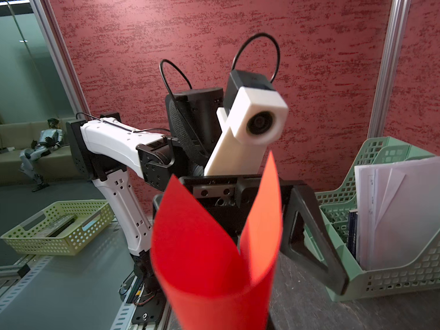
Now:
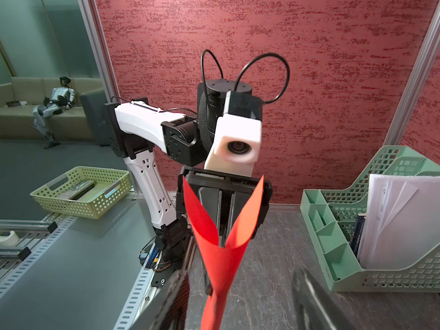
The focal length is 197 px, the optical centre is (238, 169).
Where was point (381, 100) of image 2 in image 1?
[356, 95]
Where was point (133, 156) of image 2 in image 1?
[103, 178]
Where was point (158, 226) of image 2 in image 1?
[136, 253]
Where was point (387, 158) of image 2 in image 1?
[373, 152]
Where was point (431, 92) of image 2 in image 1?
[403, 80]
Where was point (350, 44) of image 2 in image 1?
[316, 44]
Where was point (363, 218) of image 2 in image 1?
[355, 214]
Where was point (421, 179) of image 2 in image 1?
[407, 163]
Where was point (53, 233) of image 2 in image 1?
[24, 278]
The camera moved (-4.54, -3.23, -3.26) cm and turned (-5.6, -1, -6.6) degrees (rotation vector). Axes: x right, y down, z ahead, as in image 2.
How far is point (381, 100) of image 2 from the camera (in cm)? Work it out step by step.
Match in image 1: (356, 95)
Lens distortion: small, but non-square pixels can throw off triangulation
Depth by eye ≈ 68.3 cm
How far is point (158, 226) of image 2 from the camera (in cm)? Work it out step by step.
Match in image 1: (136, 253)
Lens distortion: small, but non-square pixels can throw off triangulation
Depth by eye ≈ 54.0 cm
